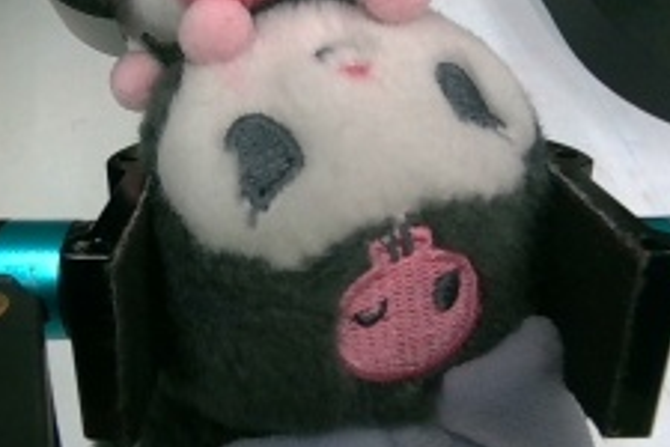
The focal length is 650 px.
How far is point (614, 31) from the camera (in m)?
0.283
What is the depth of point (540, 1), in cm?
33.5
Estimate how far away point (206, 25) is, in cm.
6.5
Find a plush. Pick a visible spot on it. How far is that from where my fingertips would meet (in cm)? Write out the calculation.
Where the fingertips would meet: pixel (325, 197), depth ≈ 11.2 cm
Plush: pixel (340, 356), depth ≈ 6.6 cm
Ahead = object depth - fingertip depth = 6.6 - 11.2 = -4.6 cm
Right of the fingertips ≈ -0.2 cm
Down from the fingertips ≈ 1.3 cm
Straight-line distance = √(ahead² + right² + down²) = √((-4.6)² + (-0.2)² + 1.3²) = 4.8 cm
